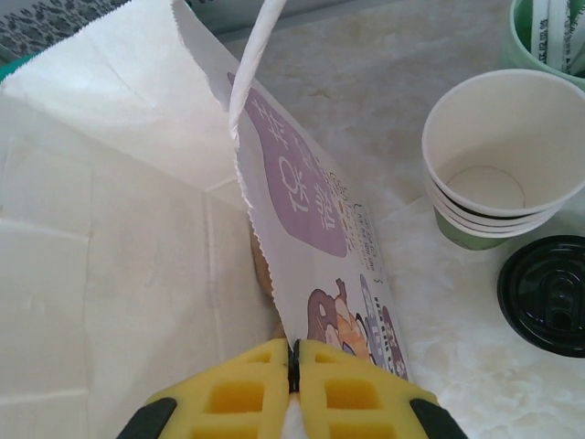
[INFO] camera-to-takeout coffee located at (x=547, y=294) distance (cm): 28.2
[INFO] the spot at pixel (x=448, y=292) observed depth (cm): 32.7
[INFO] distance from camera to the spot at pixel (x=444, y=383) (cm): 30.8
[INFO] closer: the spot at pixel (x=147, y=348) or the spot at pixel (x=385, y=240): spot at pixel (x=147, y=348)
